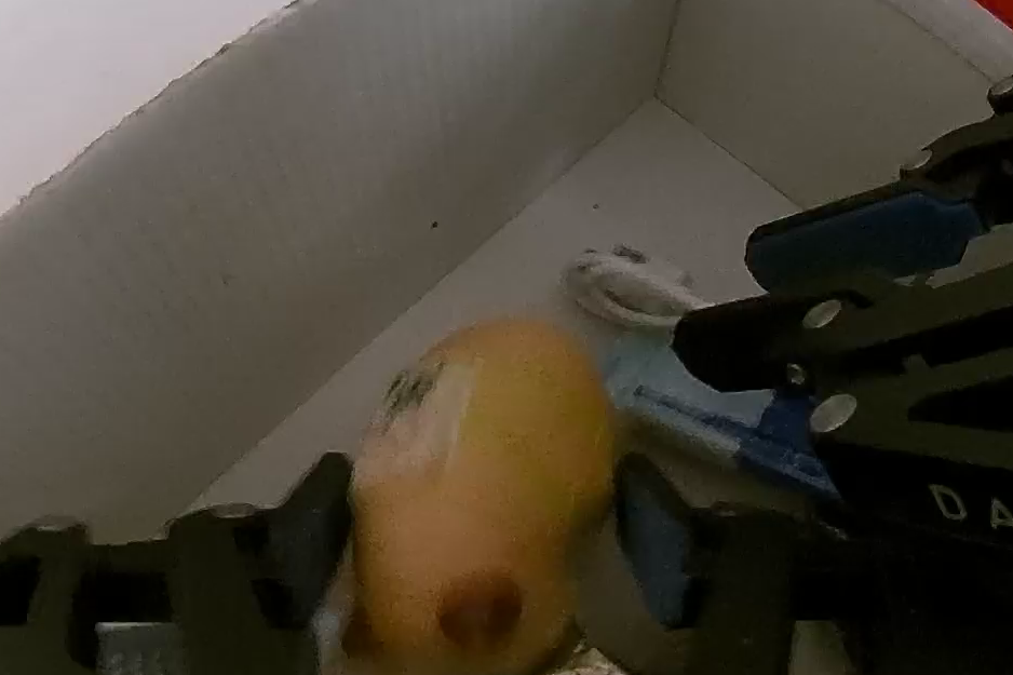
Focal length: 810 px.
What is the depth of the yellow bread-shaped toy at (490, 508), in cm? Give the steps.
Physical size ≈ 3.8 cm
Endpoints: (353, 498), (601, 517)
Apparent size = √((601 - 353)² + (517 - 498)²) = 249 px
Distance from the camera = focal length × physical size / apparent size = 810 × 3.8 / 249 = 12.4 cm
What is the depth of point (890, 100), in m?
0.164
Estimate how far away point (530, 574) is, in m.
0.111
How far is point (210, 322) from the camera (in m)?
0.140
